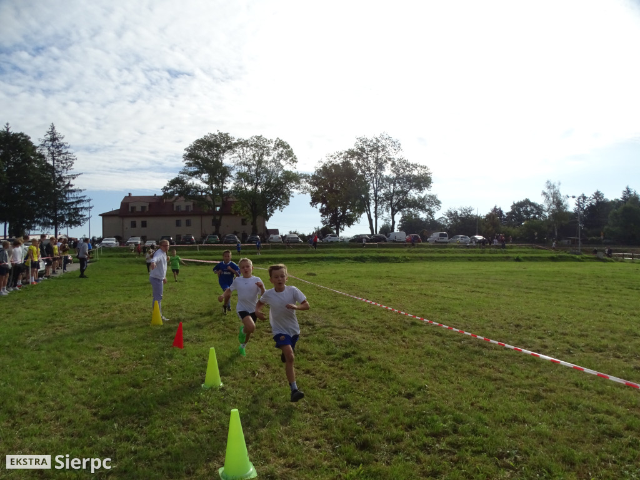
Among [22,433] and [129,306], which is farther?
[129,306]

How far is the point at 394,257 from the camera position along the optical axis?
38.5 meters

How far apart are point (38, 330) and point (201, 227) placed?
212 ft

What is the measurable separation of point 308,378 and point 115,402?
264cm

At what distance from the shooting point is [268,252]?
42.0 m

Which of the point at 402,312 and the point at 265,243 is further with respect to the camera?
the point at 265,243

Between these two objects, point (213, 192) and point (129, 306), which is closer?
point (129, 306)

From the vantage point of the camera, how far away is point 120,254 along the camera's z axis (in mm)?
38562

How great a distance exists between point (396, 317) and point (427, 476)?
6.73 metres

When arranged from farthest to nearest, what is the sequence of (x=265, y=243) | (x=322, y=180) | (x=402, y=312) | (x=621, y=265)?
(x=322, y=180)
(x=265, y=243)
(x=621, y=265)
(x=402, y=312)

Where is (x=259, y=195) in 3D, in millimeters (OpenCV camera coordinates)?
(-8485, -6199, 59000)

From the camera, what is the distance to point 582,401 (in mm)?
5301

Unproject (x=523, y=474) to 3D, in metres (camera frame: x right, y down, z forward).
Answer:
(1.86, 2.15, 3.84)

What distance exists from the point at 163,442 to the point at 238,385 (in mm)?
1695

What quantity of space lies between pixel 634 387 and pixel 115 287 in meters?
16.8

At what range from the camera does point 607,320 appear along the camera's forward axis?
10.4m

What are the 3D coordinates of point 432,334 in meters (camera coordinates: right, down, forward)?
(2.35, 1.99, 8.80)

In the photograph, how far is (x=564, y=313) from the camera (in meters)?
11.2

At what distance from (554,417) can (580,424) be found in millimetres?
255

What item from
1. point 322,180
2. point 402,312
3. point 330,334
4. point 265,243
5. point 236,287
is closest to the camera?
point 236,287

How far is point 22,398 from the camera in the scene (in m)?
5.46

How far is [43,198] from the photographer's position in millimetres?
55938

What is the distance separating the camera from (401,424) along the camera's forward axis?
4.80 metres
